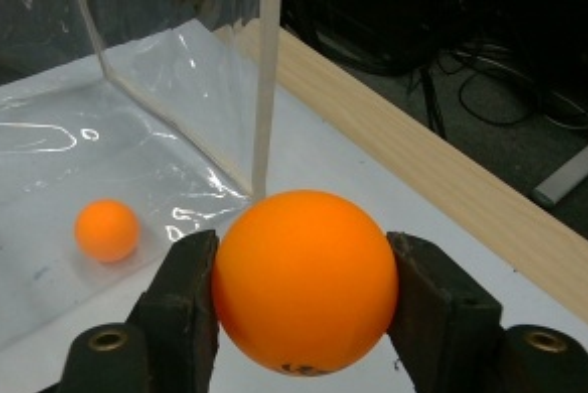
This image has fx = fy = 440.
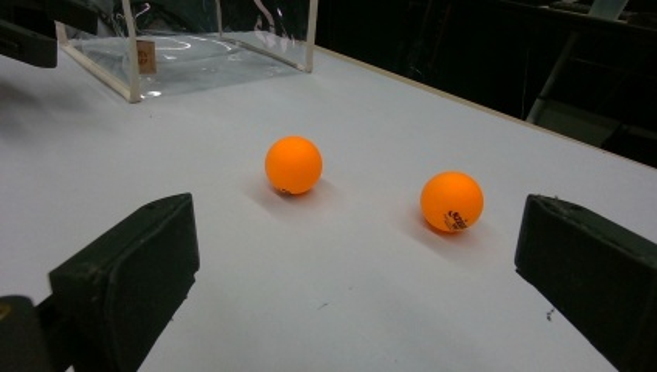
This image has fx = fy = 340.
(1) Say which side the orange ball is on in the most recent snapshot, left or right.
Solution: right
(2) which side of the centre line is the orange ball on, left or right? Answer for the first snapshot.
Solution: left
